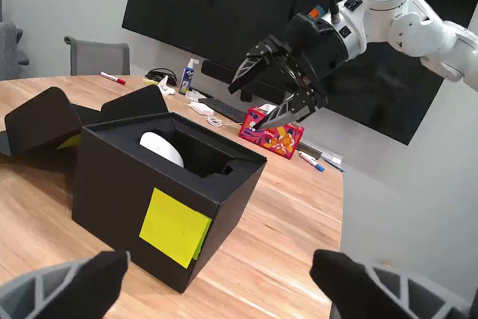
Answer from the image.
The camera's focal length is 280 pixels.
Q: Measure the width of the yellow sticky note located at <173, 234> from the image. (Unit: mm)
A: 83 millimeters
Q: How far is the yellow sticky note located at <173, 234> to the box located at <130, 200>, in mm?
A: 73 millimeters
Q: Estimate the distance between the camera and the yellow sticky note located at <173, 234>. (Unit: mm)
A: 355 millimeters
